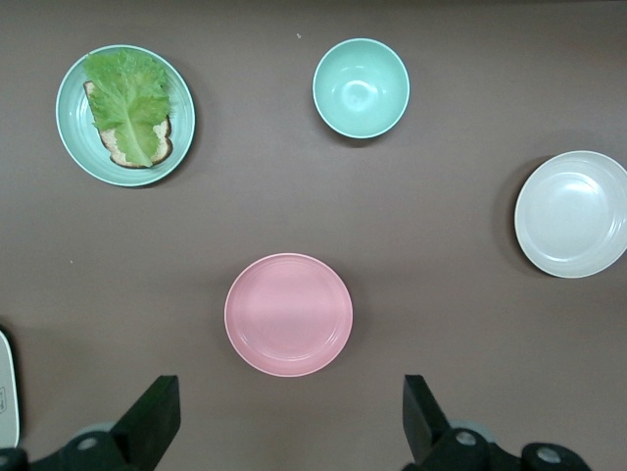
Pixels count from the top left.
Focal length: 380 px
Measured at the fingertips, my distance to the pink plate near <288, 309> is 0.449 m.
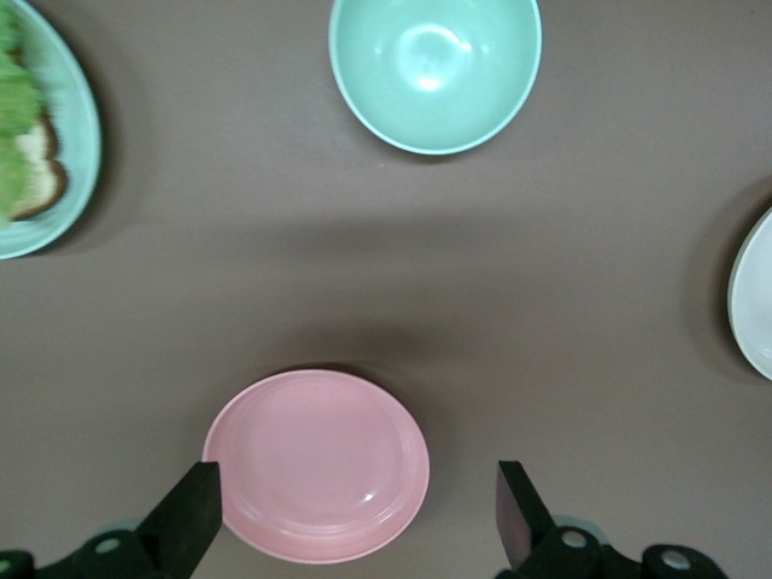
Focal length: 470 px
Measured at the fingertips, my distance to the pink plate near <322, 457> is 0.286 m.
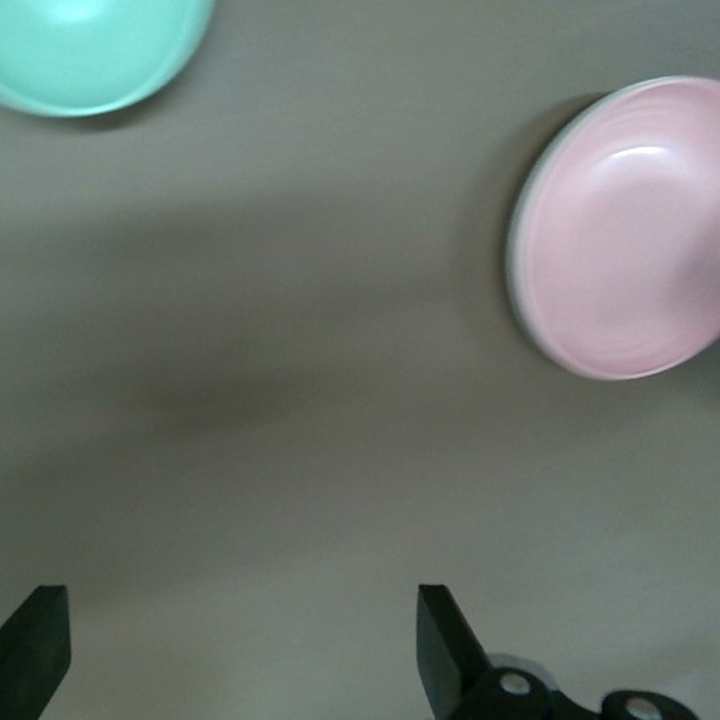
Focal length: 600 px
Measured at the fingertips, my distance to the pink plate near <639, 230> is 0.395 m.
